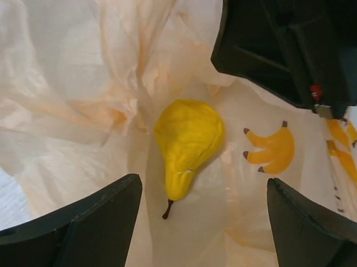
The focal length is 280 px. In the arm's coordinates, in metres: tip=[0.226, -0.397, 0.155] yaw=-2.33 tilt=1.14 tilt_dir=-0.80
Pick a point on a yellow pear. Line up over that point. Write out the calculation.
Yellow pear: pixel (188, 142)
Going straight down, the gripper lands at: (197, 201)
Offset right in the picture ≈ -0.010 m
Offset up in the picture ≈ 0.050 m
Picture right, in the arm's axes = (cos(yaw), sin(yaw)) = (cos(-2.33), sin(-2.33)) = (-0.688, -0.725)
Picture up, in the arm's axes = (-sin(yaw), cos(yaw)) = (0.725, -0.688)
Move = offset right × picture right + offset up × picture up = -0.010 × (-0.688, -0.725) + 0.050 × (0.725, -0.688) = (0.043, -0.027) m
New position = tip + move = (0.226, -0.397) + (0.043, -0.027) = (0.269, -0.424) m
Distance to move = √(0.043² + (-0.027)²) = 0.051 m
Lined up before the move (within 0.02 m)? 0.051 ≥ 0.02, so no
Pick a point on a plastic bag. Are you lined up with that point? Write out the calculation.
Plastic bag: pixel (70, 83)
Going straight down, the gripper lands at: (197, 201)
Offset right in the picture ≈ -0.127 m
Offset up in the picture ≈ 0.110 m
Picture right, in the arm's axes = (cos(yaw), sin(yaw)) = (cos(-2.33), sin(-2.33)) = (-0.688, -0.725)
Picture up, in the arm's axes = (-sin(yaw), cos(yaw)) = (0.725, -0.688)
Move = offset right × picture right + offset up × picture up = -0.127 × (-0.688, -0.725) + 0.110 × (0.725, -0.688) = (0.167, 0.016) m
New position = tip + move = (0.226, -0.397) + (0.167, 0.016) = (0.393, -0.381) m
Distance to move = √(0.167² + 0.016²) = 0.168 m
Lined up (within 0.02 m)? 0.168 ≥ 0.02, so no
